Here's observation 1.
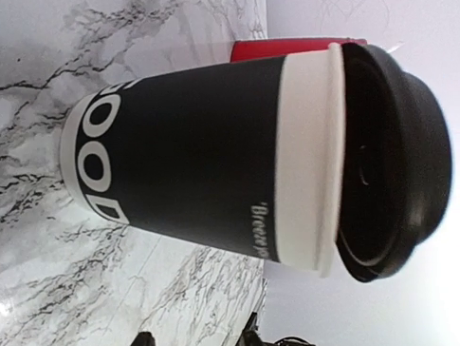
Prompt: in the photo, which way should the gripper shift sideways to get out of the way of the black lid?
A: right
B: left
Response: B

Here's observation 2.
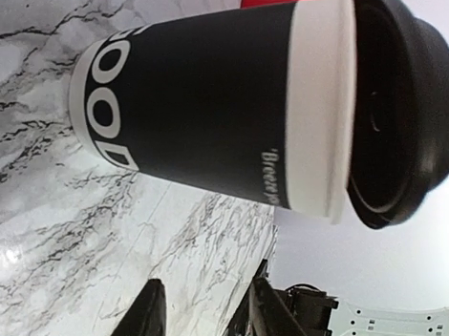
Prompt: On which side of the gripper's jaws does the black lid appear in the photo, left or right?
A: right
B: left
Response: A

